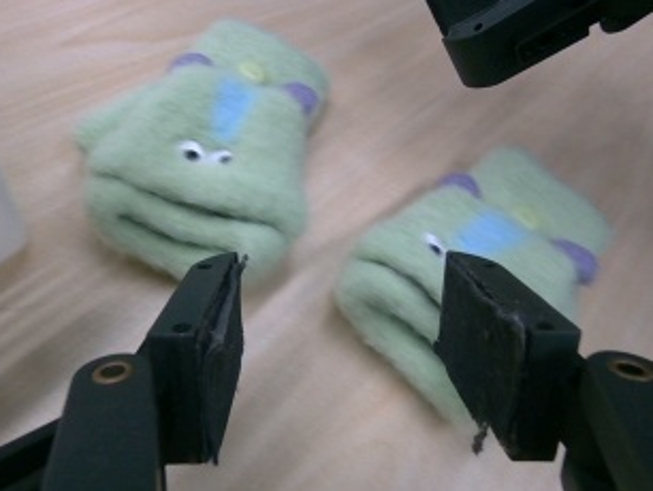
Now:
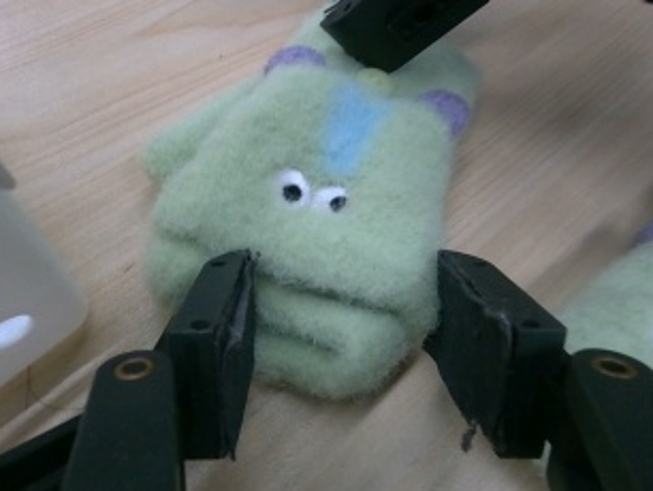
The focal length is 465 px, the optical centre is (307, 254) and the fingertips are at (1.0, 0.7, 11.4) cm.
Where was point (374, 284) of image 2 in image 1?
[255, 203]
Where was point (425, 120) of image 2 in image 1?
[284, 101]
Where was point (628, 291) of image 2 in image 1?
[415, 214]
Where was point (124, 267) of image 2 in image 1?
[56, 211]
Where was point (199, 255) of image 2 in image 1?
[125, 185]
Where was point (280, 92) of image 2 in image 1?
[179, 86]
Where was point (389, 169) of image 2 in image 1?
[259, 133]
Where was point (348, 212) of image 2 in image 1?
[233, 161]
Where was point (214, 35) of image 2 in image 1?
[127, 46]
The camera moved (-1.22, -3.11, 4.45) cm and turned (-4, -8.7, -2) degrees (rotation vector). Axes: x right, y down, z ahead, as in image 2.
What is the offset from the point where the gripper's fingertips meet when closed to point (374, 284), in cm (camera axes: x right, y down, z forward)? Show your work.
In image 1: (255, 203)
Lens distortion: small
With the camera's turn undone = (255, 203) rotated by (4, 8.7, 2) degrees = (328, 170)
Parallax in y = 170 − 284 = -114 px
Pixels from centre = 170 − 254 = -84 px
Depth = (focal length × move down − pixels from centre × move ahead) ÷ parallax = (465 × (-3.11) − (-84) × 4.45) ÷ (-114) = (-1446.15 − (-373.8)) ÷ (-114) = -1072.35 ÷ (-114) = 9.4 cm
Right of the camera = (x − centre x) × depth ÷ focal length = (374 − 307) × 9.4 ÷ 465 = 1.4 cm
Down from the camera = (y − centre y) × depth ÷ focal length = (284 − 254) × 9.4 ÷ 465 = 0.6 cm
Offset = (right, down, depth) − fingertips = (1.4, 0.6, 9.4) − (1.0, 0.7, 11.4) = (0.4, -0.1, -2.0) cm
Between the fingers? yes
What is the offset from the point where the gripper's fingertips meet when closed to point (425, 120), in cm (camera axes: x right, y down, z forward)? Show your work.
In image 1: (284, 101)
Lens distortion: small
With the camera's turn undone = (284, 101) rotated by (4, 8.7, 2) degrees = (361, 64)
Parallax in x = 361 − 425 = -64 px
Pixels from centre = 361 − 307 = 54 px
Depth = (focal length × move right − pixels from centre × move ahead) ÷ parallax = (465 × (-1.22) − 54 × 4.45) ÷ (-64) = (-567.3 − 240.3) ÷ (-64) = -807.6 ÷ (-64) = 12.6 cm
Right of the camera = (x − centre x) × depth ÷ focal length = (425 − 307) × 12.6 ÷ 465 = 3.2 cm
Down from the camera = (y − centre y) × depth ÷ focal length = (120 − 254) × 12.6 ÷ 465 = -3.6 cm
Offset = (right, down, depth) − fingertips = (3.2, -3.6, 12.6) − (1.0, 0.7, 11.4) = (2.2, -4.3, 1.2) cm
Between the fingers? no
